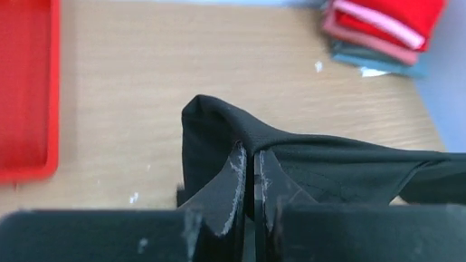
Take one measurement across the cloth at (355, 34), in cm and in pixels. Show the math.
Actual size ~ 24.6 cm
Endpoints: (324, 19), (412, 64)
Apparent size = sqrt((412 - 324)**2 + (64 - 19)**2) = 99 px
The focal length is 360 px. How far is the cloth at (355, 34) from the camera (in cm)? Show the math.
Depth = focal length * actual size / apparent size = 360 * 24.6 / 99 = 89.5 cm
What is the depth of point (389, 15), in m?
0.834
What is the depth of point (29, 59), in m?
0.615
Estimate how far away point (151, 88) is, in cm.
68.2
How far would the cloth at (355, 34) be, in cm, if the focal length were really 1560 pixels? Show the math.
Depth = focal length * actual size / apparent size = 1560 * 24.6 / 99 = 387.6 cm
